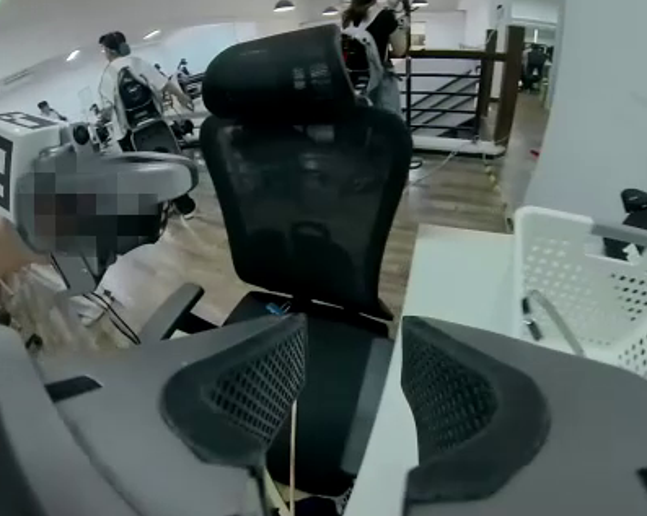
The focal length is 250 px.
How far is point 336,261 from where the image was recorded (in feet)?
2.00

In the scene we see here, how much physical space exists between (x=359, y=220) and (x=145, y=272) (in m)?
1.89

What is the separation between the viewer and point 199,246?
1.86 meters

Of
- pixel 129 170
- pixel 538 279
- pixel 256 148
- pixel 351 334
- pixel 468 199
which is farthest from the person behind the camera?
pixel 468 199

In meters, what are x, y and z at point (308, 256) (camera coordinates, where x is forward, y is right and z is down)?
(0.638, -0.037, -0.003)

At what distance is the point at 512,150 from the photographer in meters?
2.08

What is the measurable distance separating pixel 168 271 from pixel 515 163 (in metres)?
3.19

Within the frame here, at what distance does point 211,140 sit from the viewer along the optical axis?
1.850 feet

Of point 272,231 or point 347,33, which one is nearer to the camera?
point 272,231

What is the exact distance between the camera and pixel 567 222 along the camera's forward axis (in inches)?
7.45

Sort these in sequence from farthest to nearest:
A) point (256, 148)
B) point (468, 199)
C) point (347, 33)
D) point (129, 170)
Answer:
point (468, 199) > point (347, 33) > point (256, 148) > point (129, 170)

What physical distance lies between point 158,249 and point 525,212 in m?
2.32

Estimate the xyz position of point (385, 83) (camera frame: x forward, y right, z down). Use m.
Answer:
(1.297, 0.388, -1.107)

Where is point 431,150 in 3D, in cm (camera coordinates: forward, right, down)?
(227.6, 113.3, -109.9)

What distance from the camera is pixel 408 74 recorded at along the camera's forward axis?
64.03 inches

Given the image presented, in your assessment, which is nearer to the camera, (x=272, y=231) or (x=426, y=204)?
(x=272, y=231)

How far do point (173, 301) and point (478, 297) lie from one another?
721 millimetres

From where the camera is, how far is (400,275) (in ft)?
4.58

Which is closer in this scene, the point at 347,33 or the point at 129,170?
the point at 129,170

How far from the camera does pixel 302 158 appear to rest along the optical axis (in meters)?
0.49

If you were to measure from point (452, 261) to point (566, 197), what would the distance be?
848 millimetres

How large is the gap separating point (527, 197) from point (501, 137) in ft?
4.30

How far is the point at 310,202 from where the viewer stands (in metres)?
0.55
